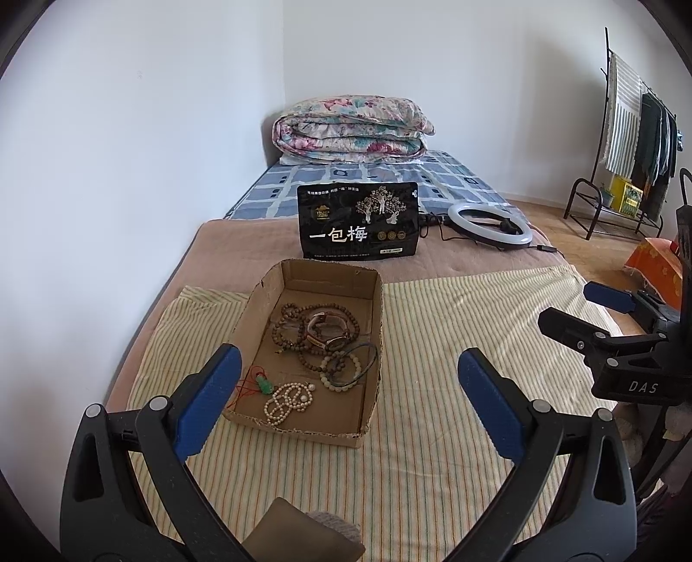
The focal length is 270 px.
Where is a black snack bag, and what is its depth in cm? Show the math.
Position in the image: (347, 221)
Edge pixels: (299, 221), (417, 221)
Size in pixels = 417 - 299 = 118 px
True size ≈ 23.2 cm
Distance from the camera = focal length · true size / size in pixels = 270 · 23.2 / 118 = 53.1 cm
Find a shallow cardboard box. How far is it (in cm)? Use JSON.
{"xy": [337, 418], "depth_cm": 27.9}
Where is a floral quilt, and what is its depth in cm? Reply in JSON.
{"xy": [371, 129], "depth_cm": 108.5}
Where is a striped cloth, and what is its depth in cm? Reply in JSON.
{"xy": [426, 471], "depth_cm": 22.5}
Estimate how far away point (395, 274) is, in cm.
50.3
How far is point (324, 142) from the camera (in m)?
1.11
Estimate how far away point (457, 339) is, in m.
0.37
